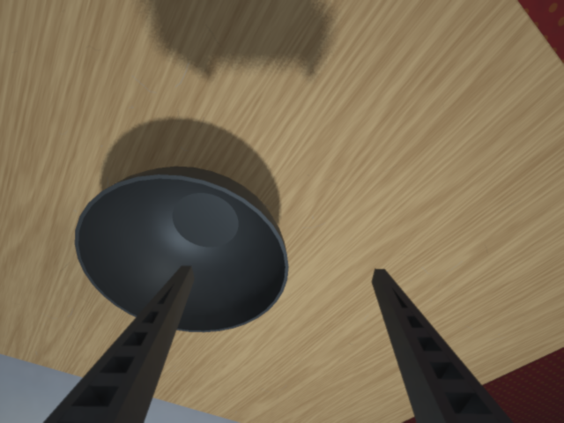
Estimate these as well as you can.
| distance camera to the bowl near (184, 232) | 12.1 inches |
| depth diff the spot at pixel (552, 392) - the spot at pixel (83, 248) | 63.5 inches |
| the bowl near (184, 232) distance from the spot at pixel (132, 65) | 6.6 inches |
| the spot at pixel (0, 30) distance to camera | 8.2 inches |
| the spot at pixel (132, 65) depth from viewpoint | 8.8 inches |
| farther target (the spot at pixel (331, 389), the spot at pixel (381, 59)) | The spot at pixel (331, 389) |
